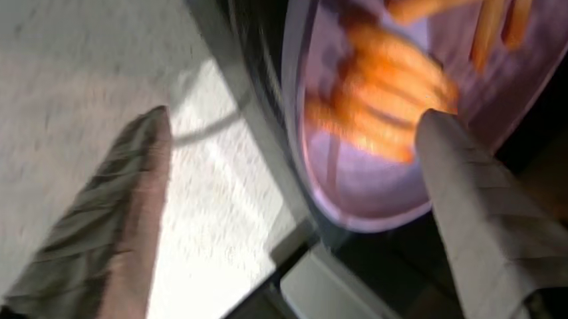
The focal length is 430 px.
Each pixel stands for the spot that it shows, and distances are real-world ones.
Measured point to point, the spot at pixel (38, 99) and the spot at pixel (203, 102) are 3.3in apart.
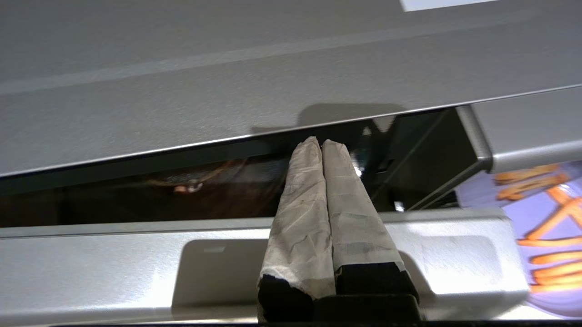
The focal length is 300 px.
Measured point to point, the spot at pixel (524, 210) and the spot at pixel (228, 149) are 16.8in apart.
